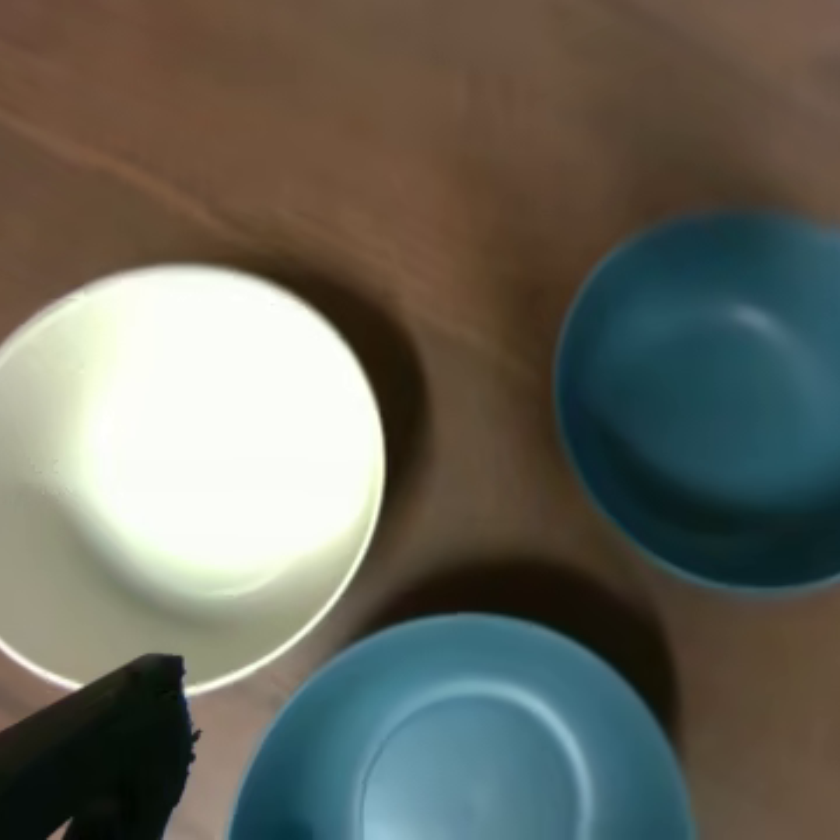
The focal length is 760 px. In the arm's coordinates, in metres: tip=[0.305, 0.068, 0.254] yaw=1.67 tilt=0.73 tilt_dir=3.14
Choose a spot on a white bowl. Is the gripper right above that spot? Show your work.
White bowl: at (162, 479)
Where the gripper would land: (480, 650)
Error right in the picture: about -0.150 m
Error up in the picture: about 0.074 m
Picture right, in the arm's axes = (cos(yaw), sin(yaw)) = (cos(1.67), sin(1.67)) = (-0.099, 0.995)
Picture up, in the arm's axes = (-sin(yaw), cos(yaw)) = (-0.995, -0.099)
Move = error right * picture right + error up * picture up = -0.150 * (-0.099, 0.995) + 0.074 * (-0.995, -0.099) = (-0.059, -0.157) m
Target = tip + move = (0.305, 0.068) + (-0.059, -0.157) = (0.246, -0.089) m
Length of the move = sqrt((-0.059)^2 + (-0.157)^2) = 0.168 m
Lined up (within 0.02 m)? 0.168 >= 0.02, so no
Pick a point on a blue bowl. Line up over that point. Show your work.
Blue bowl: at (752, 404)
Where the gripper would land: (480, 650)
Error right in the picture: about 0.135 m
Error up in the picture: about 0.120 m
Picture right, in the arm's axes = (cos(yaw), sin(yaw)) = (cos(1.67), sin(1.67)) = (-0.099, 0.995)
Picture up, in the arm's axes = (-sin(yaw), cos(yaw)) = (-0.995, -0.099)
Move = error right * picture right + error up * picture up = 0.135 * (-0.099, 0.995) + 0.120 * (-0.995, -0.099) = (-0.133, 0.122) m
Target = tip + move = (0.305, 0.068) + (-0.133, 0.122) = (0.172, 0.190) m
Length of the move = sqrt((-0.133)^2 + 0.122^2) = 0.180 m
Lined up before the move (within 0.02 m)? 0.180 >= 0.02, so no
